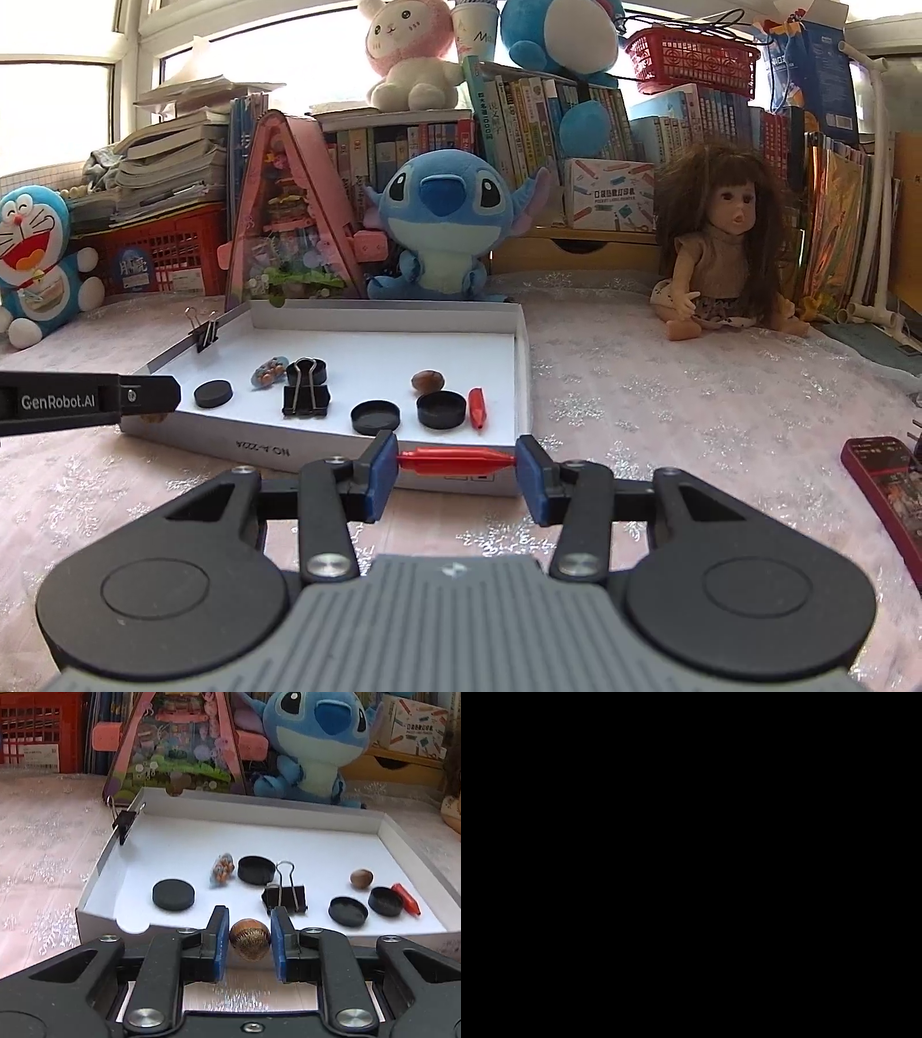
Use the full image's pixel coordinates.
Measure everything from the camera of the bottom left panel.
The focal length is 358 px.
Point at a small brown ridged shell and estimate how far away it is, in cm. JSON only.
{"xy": [250, 940], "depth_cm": 12.8}
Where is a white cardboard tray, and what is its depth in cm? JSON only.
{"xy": [422, 858], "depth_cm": 35.2}
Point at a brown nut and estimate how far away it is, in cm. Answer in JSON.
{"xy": [361, 878], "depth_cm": 32.8}
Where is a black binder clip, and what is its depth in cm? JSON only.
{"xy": [285, 894], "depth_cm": 28.5}
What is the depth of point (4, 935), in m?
0.200
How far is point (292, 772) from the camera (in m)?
0.454
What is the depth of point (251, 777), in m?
0.454
